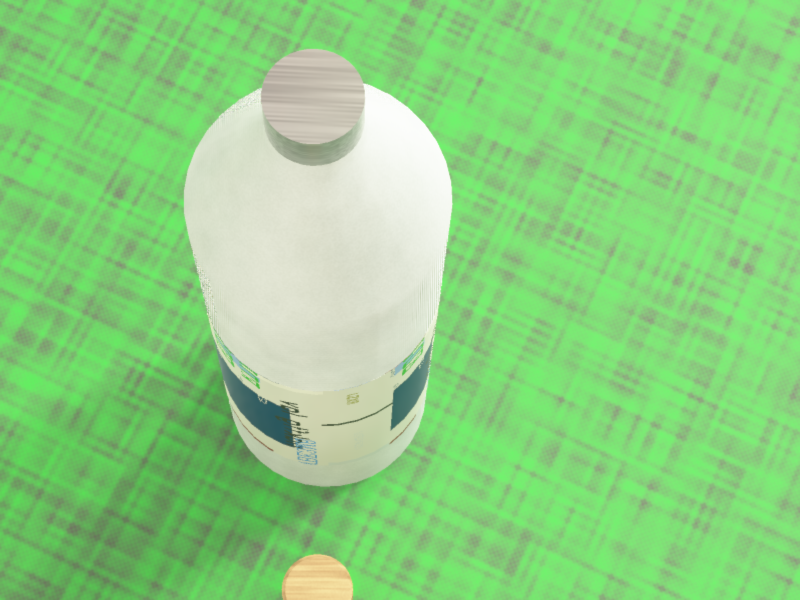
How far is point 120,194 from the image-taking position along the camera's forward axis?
2.771 ft

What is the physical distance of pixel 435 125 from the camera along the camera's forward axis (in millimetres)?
859

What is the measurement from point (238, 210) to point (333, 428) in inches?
6.49

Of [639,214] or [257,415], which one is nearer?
[257,415]

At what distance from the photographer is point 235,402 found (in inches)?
29.28

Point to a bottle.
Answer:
(321,266)

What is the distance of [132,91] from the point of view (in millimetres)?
861

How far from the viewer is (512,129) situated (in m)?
0.860

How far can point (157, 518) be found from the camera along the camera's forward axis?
79.6 cm

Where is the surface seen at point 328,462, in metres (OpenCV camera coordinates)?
(-0.030, 0.068, 0.760)

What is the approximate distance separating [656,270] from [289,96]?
353mm

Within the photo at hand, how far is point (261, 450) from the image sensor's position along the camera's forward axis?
781 millimetres

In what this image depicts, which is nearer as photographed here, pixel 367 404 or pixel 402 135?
pixel 402 135

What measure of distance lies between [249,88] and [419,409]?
188mm

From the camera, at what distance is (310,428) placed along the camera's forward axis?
0.707 m

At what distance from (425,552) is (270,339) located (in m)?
0.218

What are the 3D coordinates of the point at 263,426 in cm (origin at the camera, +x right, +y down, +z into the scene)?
(-5.5, 5.1, 73.2)

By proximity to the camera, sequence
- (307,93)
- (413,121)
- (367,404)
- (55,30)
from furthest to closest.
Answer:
(55,30) → (367,404) → (413,121) → (307,93)
